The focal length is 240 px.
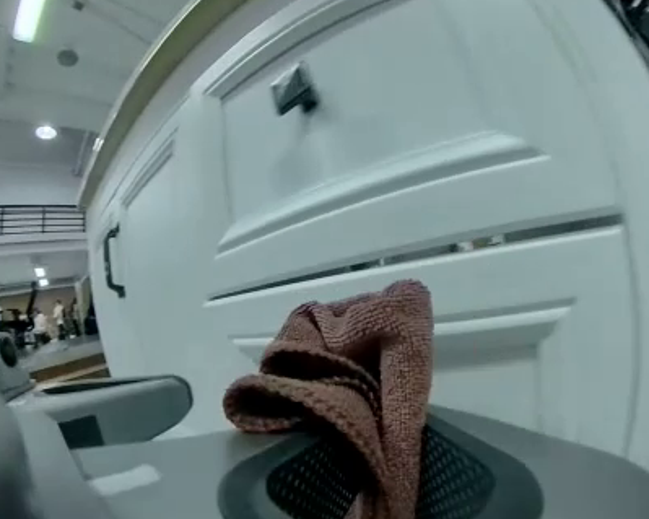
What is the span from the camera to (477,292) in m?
0.10

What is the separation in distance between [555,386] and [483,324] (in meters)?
0.05

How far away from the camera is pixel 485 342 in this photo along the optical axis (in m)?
0.10

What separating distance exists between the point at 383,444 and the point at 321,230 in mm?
112

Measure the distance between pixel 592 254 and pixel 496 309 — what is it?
0.171 ft

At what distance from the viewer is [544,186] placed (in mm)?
78

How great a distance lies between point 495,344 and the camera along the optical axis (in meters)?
0.09

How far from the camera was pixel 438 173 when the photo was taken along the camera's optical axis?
4.18 inches

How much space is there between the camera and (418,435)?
0.07 metres

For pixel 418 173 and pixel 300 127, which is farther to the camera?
pixel 300 127

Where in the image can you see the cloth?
(355, 392)

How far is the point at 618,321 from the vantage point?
0.186 feet

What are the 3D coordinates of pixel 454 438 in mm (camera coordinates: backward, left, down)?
(-57, -37, 56)

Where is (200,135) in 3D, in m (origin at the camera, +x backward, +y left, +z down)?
(-0.222, 0.120, -0.115)

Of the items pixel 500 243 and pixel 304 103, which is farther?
pixel 304 103

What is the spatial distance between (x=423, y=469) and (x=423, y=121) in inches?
6.27

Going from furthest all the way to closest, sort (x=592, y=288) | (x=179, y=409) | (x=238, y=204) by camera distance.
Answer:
(x=238, y=204)
(x=179, y=409)
(x=592, y=288)

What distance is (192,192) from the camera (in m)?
0.23
